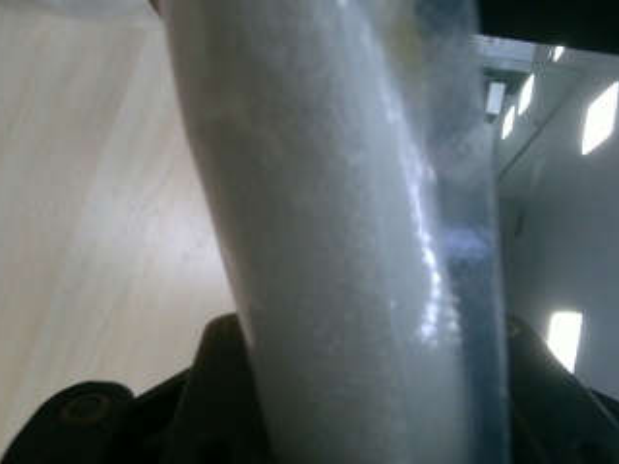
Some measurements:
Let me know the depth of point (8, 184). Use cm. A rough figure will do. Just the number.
19
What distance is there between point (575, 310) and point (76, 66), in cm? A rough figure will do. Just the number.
207
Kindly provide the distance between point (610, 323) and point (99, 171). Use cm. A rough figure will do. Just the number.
201
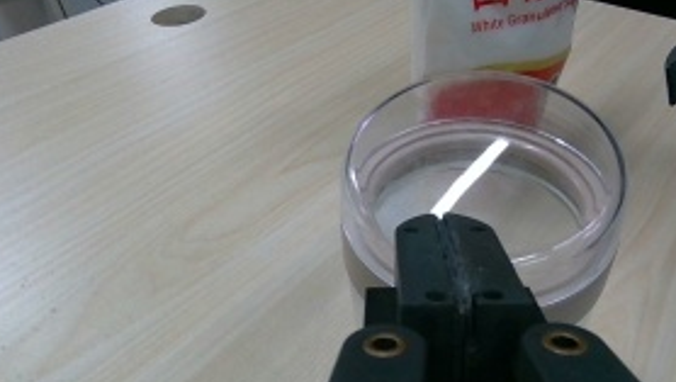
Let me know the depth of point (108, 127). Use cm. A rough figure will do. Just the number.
37
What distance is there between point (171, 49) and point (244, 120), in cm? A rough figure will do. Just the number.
13
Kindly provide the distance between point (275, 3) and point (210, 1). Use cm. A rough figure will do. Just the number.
6
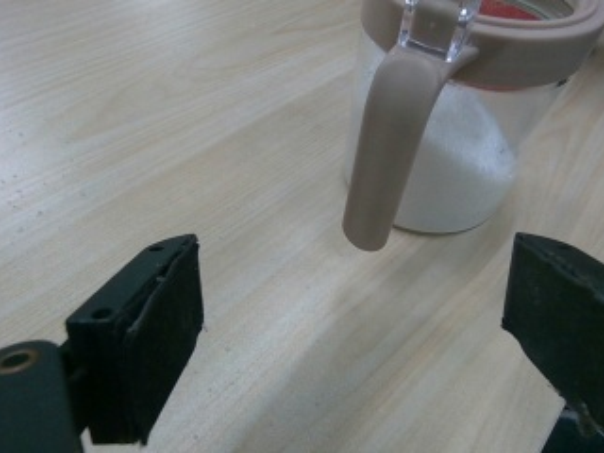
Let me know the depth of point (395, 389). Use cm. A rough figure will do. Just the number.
14
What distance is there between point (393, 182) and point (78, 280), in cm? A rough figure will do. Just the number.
13
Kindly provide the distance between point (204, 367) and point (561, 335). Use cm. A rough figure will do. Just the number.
11
